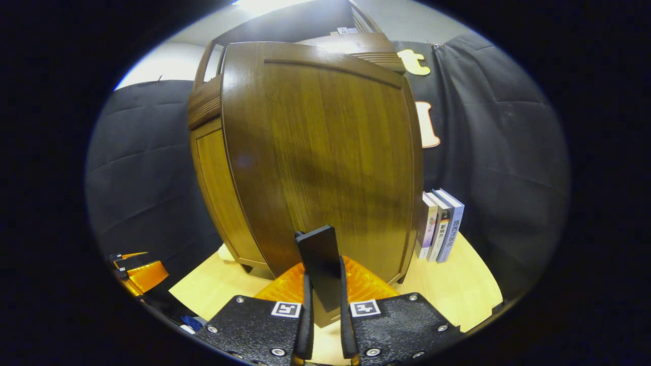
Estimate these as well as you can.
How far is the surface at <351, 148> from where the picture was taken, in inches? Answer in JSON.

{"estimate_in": 7.2}

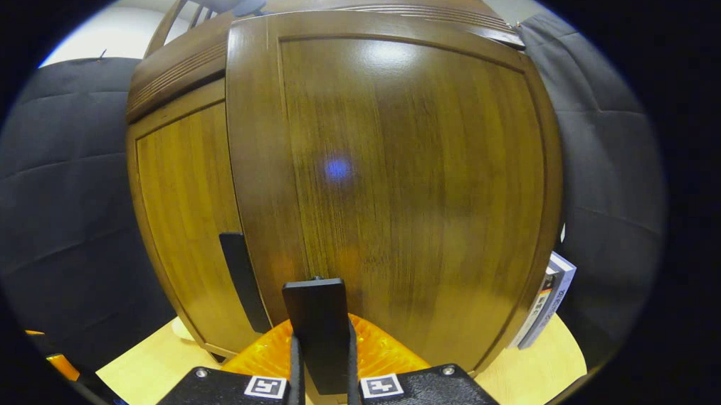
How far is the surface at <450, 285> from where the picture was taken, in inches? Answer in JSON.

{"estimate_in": 4.7}

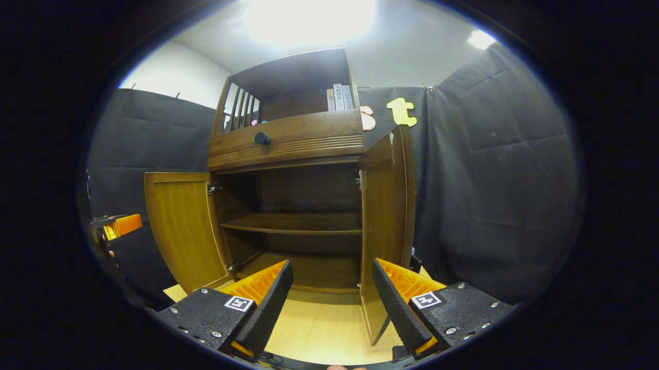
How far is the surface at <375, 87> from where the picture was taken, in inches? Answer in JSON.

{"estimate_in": 40.7}

